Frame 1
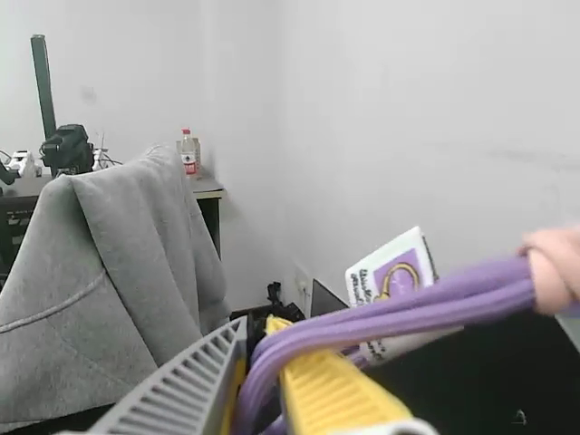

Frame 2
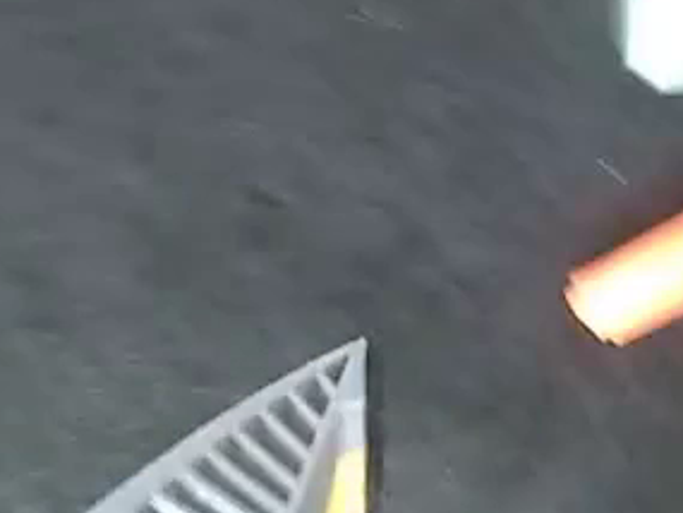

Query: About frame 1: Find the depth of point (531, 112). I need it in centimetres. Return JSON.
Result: {"answer_cm": 71.3}
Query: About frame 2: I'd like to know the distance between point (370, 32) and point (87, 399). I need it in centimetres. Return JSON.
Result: {"answer_cm": 10.2}
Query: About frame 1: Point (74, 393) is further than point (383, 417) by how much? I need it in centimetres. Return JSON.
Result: {"answer_cm": 35.0}
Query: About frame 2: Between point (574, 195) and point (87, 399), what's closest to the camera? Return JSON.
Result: {"answer": "point (574, 195)"}
